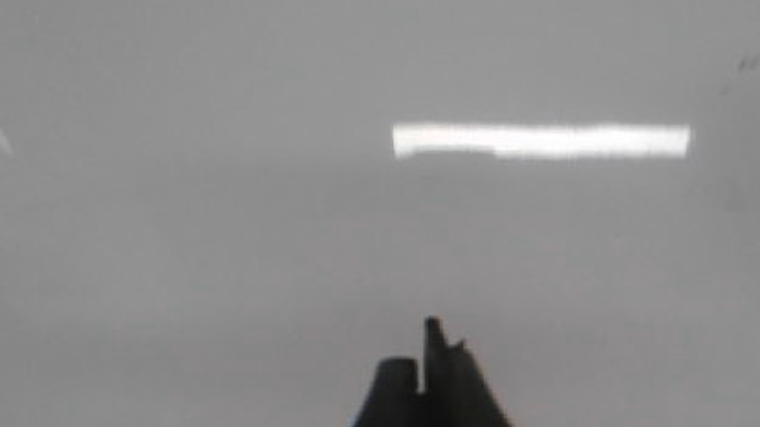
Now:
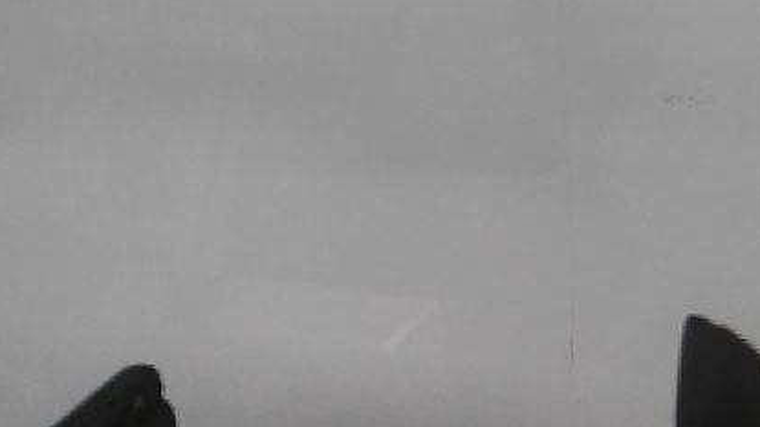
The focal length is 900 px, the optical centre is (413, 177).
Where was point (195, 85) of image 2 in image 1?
out of view
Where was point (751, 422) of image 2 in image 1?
on the gripper
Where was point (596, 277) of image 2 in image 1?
out of view
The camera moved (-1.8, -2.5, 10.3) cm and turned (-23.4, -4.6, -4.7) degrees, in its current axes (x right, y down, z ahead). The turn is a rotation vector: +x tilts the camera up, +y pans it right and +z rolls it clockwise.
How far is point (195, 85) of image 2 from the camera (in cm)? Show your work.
Match in image 1: out of view, so can't triangulate
Estimated depth ≈ 29.7 cm
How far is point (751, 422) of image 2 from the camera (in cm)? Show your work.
Match in image 1: it moves with the camera, so can't triangulate
Estimated depth ≈ 9.4 cm
